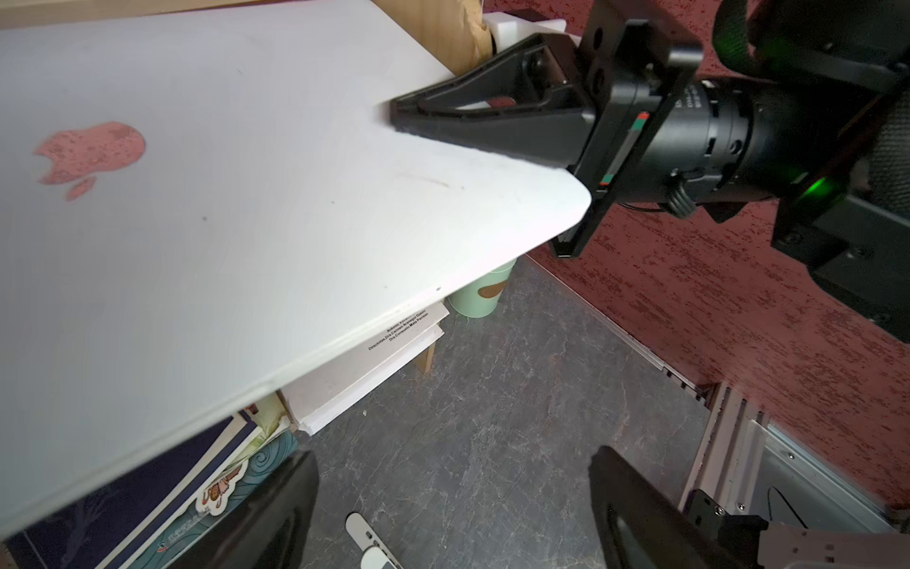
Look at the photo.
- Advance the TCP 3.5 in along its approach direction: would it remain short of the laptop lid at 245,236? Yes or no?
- no
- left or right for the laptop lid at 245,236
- left
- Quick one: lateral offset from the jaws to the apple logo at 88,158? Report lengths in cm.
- left by 13.7 cm
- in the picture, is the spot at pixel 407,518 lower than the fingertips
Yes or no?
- yes
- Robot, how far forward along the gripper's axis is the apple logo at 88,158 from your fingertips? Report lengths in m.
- approx. 0.065 m
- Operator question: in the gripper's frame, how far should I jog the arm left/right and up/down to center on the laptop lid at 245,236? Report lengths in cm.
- left by 7.3 cm and up by 5.1 cm
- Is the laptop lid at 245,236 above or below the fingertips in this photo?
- above
